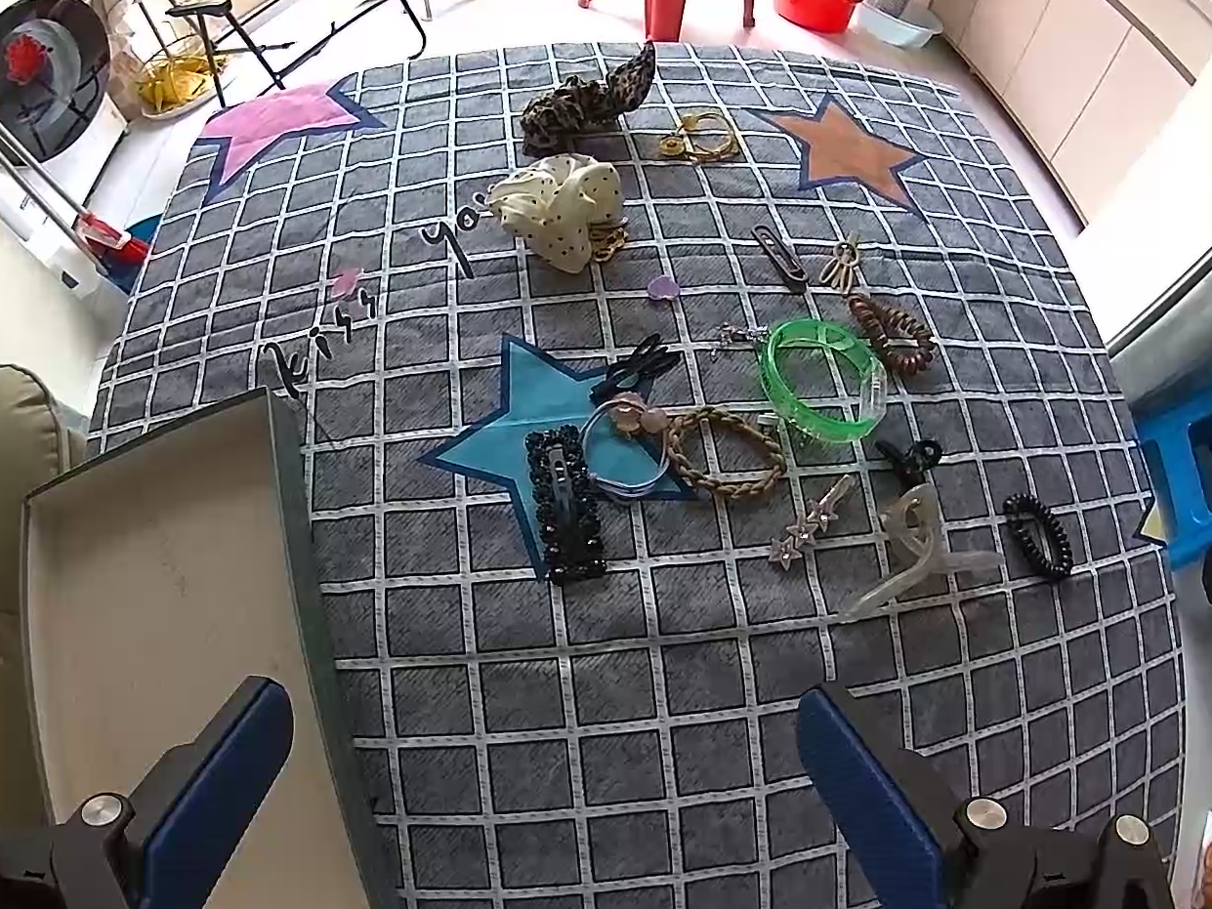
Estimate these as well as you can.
Query: Which way, left or right, should you tell someone standing behind the camera and facing the same way to turn so the beige tray at (162, 557) is straight ahead?
1: left 2: right
Result: 1: left
Query: Gust hitting the beige tray at (162, 557) on its centre-facing side: would it move right or left in the photo?
1: left 2: right
Result: 1: left
